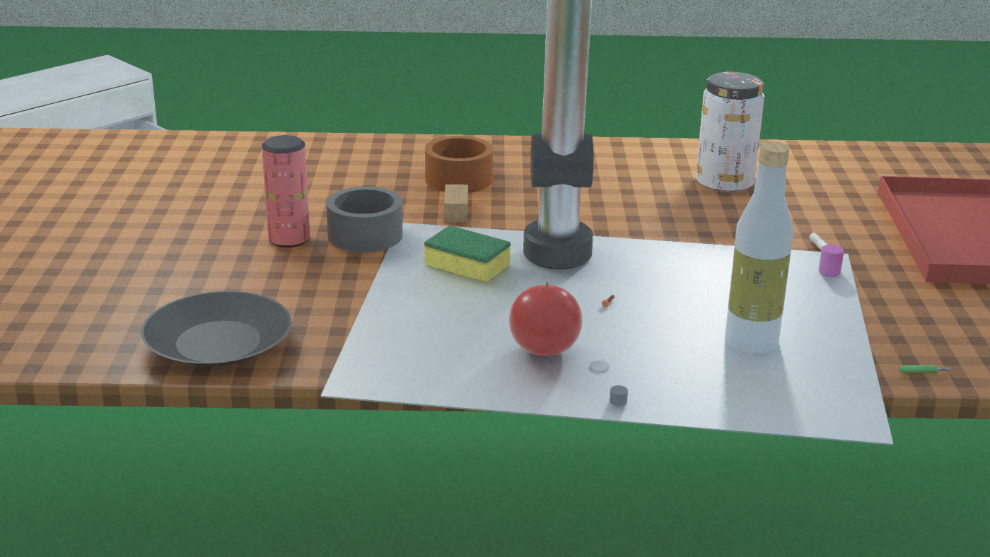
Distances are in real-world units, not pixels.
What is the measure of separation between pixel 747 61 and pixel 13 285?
329.5cm

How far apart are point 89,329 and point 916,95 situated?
3.290 meters

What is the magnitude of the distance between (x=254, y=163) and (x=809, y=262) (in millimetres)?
798

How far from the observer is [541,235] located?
164.5 cm

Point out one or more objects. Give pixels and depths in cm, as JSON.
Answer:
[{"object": "can", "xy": [286, 190], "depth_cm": 164.6}]

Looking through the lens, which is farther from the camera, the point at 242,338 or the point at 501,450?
the point at 501,450

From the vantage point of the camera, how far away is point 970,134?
3.896 m

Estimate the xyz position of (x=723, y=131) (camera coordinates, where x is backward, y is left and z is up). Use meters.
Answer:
(-1.818, -0.310, 0.200)

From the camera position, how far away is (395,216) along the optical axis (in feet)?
5.500

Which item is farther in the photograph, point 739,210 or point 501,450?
point 501,450

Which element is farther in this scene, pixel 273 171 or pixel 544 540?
pixel 544 540

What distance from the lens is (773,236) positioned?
140.2 centimetres

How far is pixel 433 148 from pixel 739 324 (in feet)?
1.951

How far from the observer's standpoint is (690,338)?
4.901 feet

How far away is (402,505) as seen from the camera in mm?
2278

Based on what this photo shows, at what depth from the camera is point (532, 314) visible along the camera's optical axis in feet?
4.637

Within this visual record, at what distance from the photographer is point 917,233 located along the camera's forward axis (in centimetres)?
174.6

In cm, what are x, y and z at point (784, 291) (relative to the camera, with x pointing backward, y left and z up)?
(-144.7, -31.4, -1.4)
